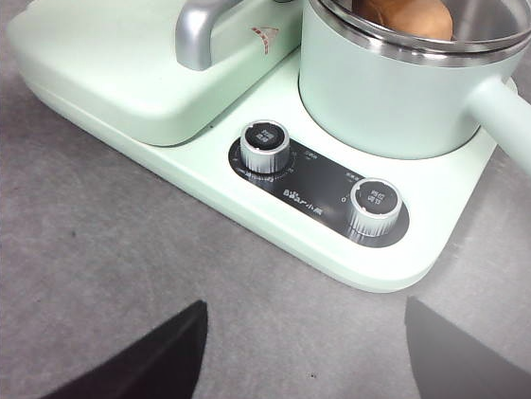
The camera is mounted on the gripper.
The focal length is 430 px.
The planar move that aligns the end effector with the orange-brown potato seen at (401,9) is six centimetres to the right and nine centimetres up.
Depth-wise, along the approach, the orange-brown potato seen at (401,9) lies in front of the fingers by twenty-one centimetres.
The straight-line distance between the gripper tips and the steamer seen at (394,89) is eighteen centimetres.
